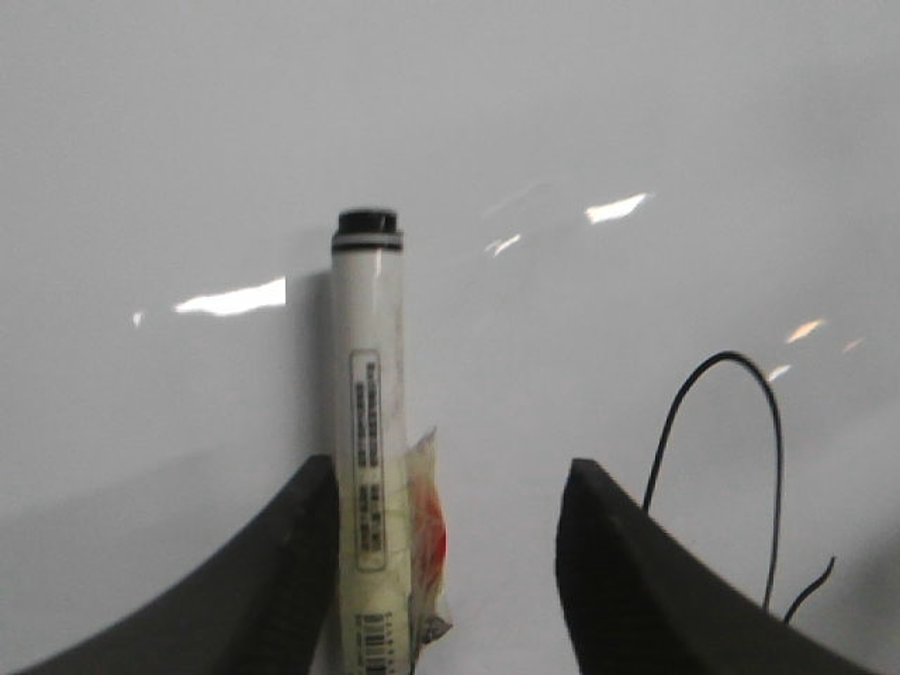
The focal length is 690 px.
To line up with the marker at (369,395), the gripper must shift left.
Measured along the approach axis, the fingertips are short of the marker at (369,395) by 2.3 cm.
